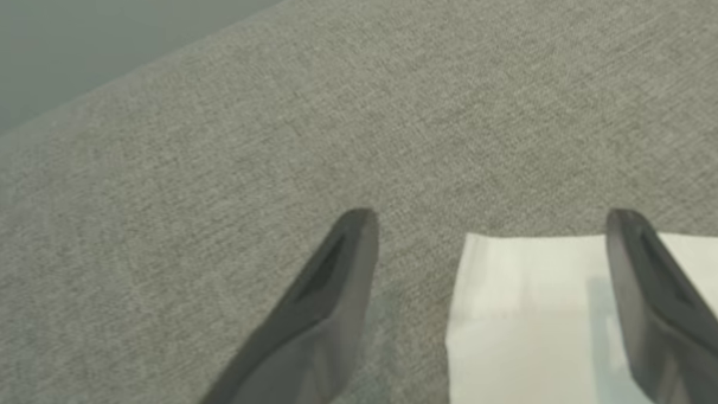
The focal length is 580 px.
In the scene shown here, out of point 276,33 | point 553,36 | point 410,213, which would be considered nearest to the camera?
point 410,213

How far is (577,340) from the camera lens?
0.121 m

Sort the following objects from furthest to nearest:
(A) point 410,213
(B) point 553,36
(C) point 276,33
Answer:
(C) point 276,33
(B) point 553,36
(A) point 410,213

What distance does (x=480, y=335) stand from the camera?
12.7 cm

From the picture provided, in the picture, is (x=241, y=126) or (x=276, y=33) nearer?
(x=241, y=126)

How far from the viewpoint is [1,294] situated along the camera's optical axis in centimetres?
17.0

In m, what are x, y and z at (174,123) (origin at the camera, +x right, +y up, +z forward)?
(-0.058, 0.025, 0.197)

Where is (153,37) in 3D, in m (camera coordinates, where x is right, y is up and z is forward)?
(-0.155, 0.127, 0.474)

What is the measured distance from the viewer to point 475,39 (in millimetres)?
185

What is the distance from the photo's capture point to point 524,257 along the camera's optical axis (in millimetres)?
134

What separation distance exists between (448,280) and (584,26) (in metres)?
0.099

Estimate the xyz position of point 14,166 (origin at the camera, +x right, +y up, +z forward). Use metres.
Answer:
(-0.108, 0.011, 0.204)

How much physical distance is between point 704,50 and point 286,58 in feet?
0.443

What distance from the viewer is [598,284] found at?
0.126 m

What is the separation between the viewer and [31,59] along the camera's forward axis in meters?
0.452

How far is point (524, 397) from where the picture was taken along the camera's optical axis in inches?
4.64

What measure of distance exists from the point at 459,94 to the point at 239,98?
72 mm

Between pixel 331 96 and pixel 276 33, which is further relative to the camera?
pixel 276 33

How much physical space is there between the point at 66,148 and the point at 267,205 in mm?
81

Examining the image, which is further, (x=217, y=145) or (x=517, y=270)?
(x=217, y=145)

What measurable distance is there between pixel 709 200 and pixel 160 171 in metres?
0.154

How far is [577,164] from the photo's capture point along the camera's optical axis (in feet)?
0.482

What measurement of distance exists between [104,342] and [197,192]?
4.6cm
